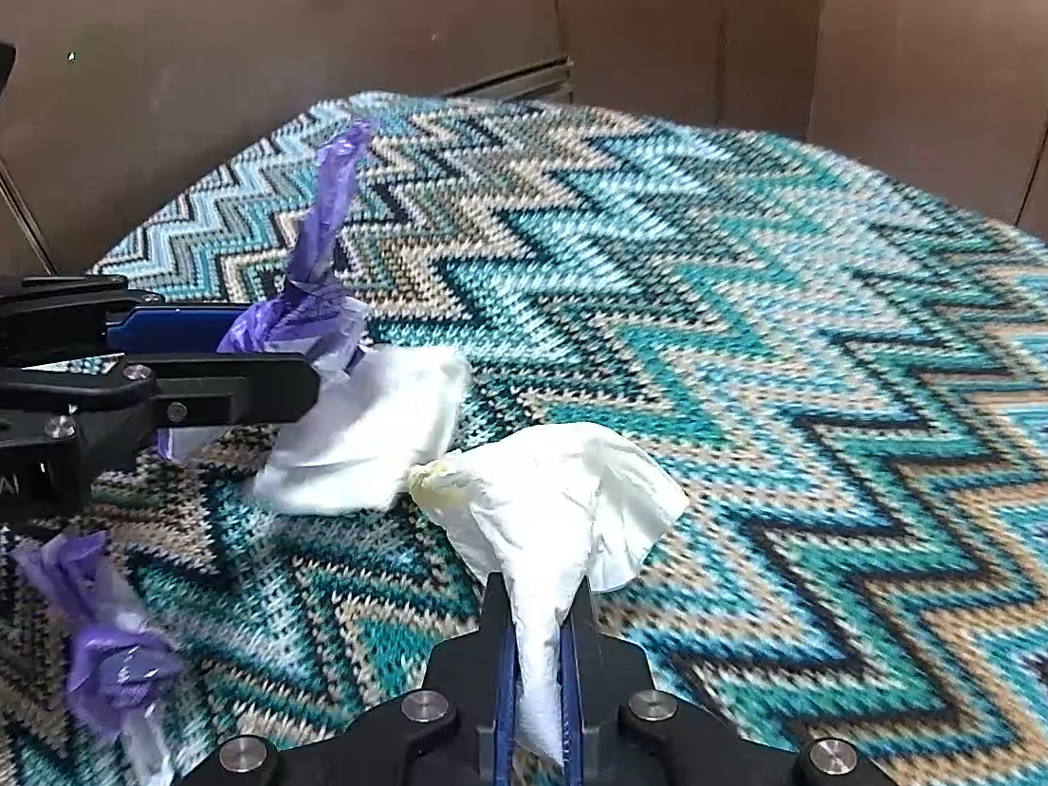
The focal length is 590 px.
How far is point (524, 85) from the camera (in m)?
0.554
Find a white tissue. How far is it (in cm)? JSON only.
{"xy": [351, 450], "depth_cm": 15.9}
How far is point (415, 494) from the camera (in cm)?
13.8
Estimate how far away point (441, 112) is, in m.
0.348
